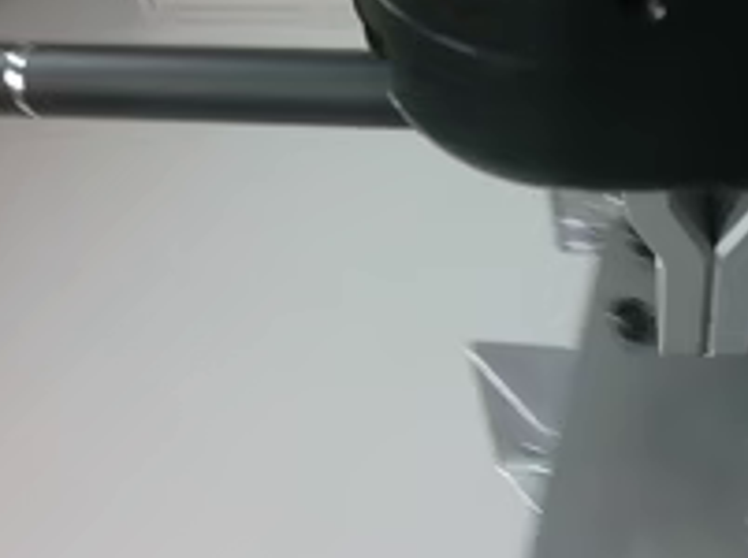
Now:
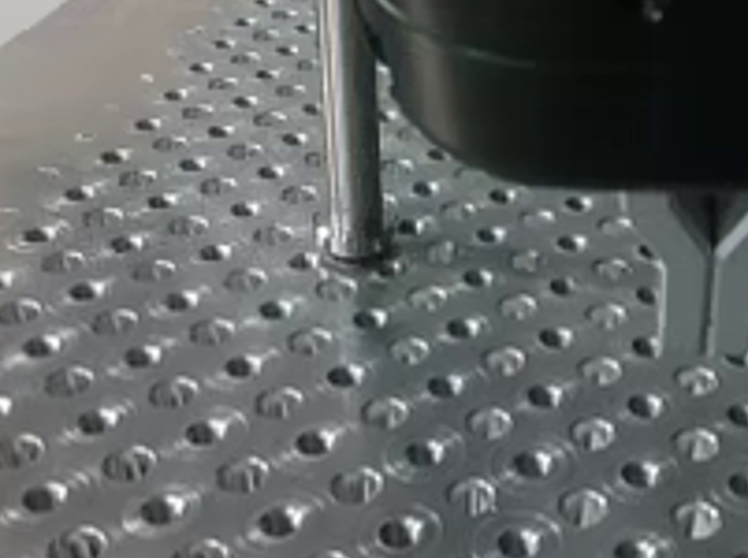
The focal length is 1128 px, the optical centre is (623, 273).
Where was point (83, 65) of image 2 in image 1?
out of view
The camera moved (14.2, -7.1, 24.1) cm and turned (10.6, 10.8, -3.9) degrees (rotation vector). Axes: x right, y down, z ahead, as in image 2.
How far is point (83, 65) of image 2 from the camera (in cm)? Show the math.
In image 1: out of view, so can't triangulate
Depth by eye ≈ 33.8 cm
